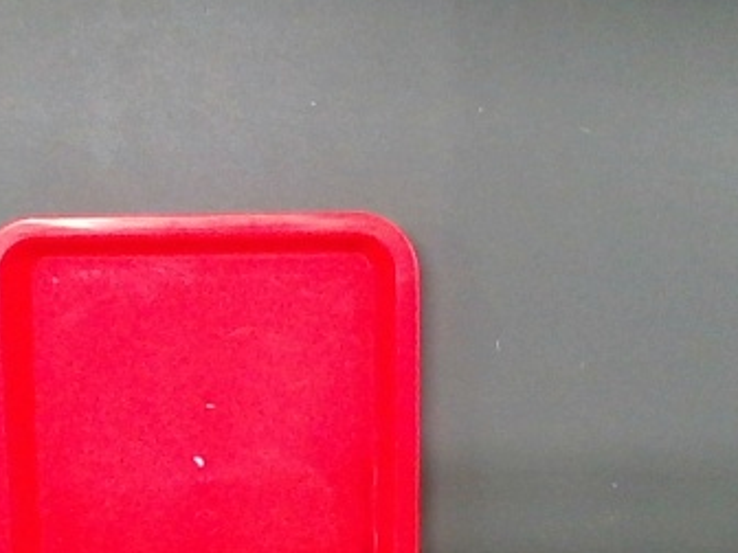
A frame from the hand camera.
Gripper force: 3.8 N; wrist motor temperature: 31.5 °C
Tell me how far into the scene the spot at pixel column 273, row 75 sits, measured from the camera. Measure in metres.
0.526 m
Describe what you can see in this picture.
A red tray with a raised rim and a few small pale specks on it lies on a plain dark grey surface, with part of it cut off by the bottom of the picture.
Depth of the spot at pixel column 146, row 3 from the viewer, in metres?
0.519 m
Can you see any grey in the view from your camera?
Yes, the background surface.
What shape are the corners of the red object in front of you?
Rounded.
What depth does the camera see the red tray located at column 200, row 475 at, in metres?
0.532 m
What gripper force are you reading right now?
My gripper force reading is 3.8 N.
